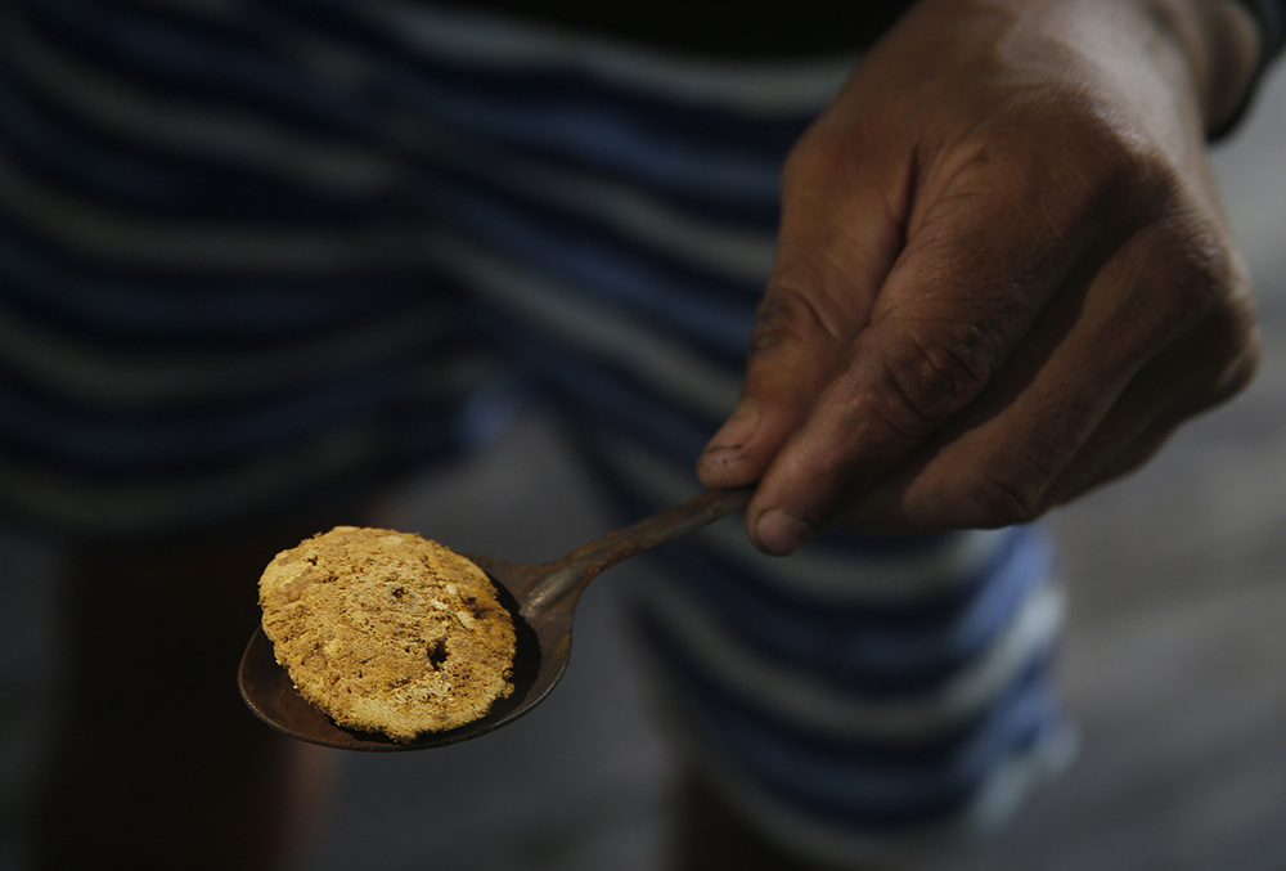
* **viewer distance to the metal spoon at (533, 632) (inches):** 9.8
